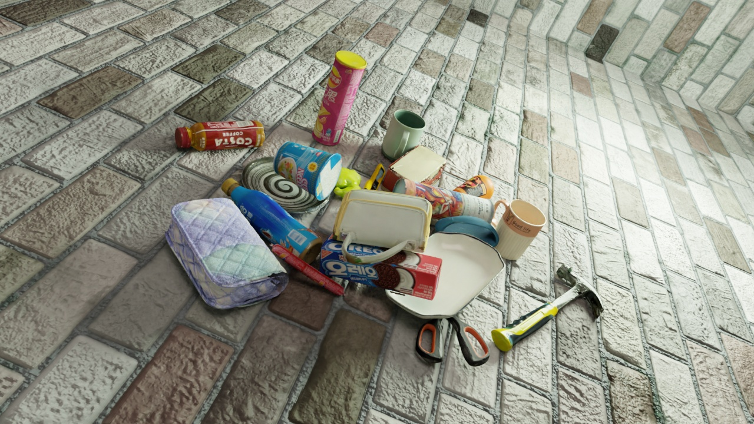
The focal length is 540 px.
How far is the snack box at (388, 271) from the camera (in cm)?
93.0
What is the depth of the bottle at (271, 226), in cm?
96.3
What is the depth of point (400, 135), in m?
1.249
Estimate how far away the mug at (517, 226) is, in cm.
116.1
